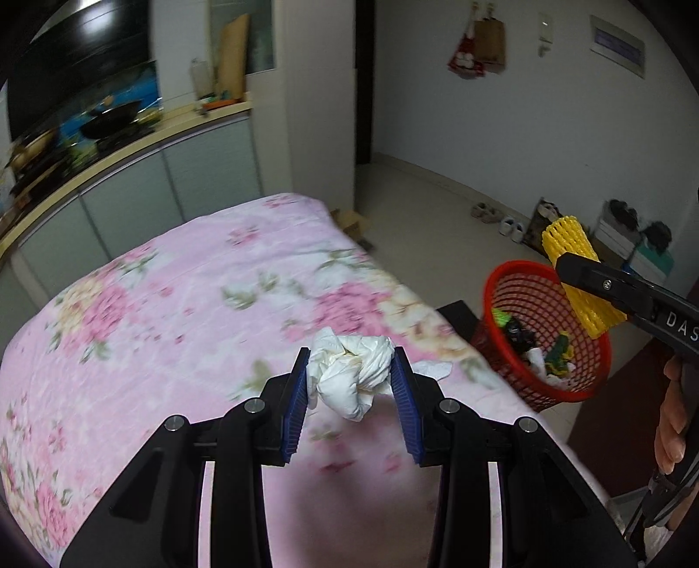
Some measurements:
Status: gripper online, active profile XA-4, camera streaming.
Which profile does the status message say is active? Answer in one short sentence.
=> The active profile is XA-4.
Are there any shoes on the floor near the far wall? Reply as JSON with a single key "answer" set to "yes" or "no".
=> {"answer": "yes"}
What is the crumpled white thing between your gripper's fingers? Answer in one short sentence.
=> It is a wad of crumpled white paper or tissue.
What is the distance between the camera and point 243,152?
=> Roughly 956 mm from the viewpoint.
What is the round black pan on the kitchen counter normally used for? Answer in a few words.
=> Cooking or frying food
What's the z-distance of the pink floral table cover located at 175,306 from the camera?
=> Close to 238 mm.
